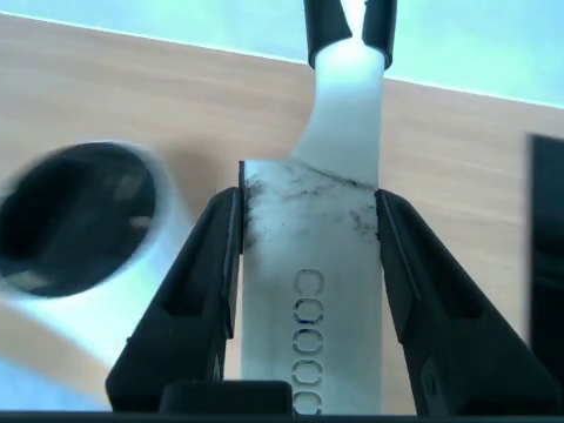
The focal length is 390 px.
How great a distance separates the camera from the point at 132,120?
634 mm

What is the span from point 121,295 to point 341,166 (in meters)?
0.22

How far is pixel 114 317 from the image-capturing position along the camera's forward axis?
0.939 ft

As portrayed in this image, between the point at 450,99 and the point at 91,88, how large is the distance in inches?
24.63

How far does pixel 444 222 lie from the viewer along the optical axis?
19.21 inches

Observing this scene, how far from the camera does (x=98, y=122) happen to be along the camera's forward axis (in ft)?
2.09

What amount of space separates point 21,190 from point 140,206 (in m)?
0.11

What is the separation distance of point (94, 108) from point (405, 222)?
26.90 inches

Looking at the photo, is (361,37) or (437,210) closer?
(361,37)

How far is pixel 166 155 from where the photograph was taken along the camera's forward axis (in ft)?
1.90

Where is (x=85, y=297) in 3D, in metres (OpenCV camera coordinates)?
(-0.133, 0.058, 0.257)

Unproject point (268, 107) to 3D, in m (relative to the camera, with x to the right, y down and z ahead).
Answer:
(-0.023, -0.171, 0.627)

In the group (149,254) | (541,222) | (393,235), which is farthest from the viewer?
(541,222)

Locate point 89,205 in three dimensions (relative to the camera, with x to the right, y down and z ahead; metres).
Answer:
(-0.154, -0.005, 0.304)

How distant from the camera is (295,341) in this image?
115 millimetres

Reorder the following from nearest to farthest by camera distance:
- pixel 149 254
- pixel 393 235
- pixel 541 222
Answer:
pixel 393 235, pixel 149 254, pixel 541 222

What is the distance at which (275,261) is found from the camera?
0.12 m

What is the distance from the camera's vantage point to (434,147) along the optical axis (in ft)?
1.83

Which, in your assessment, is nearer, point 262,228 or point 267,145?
point 262,228

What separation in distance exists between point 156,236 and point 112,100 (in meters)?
0.48

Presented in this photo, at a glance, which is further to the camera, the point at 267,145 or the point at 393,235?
the point at 267,145

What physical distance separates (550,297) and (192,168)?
48.2cm

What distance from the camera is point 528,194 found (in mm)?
502
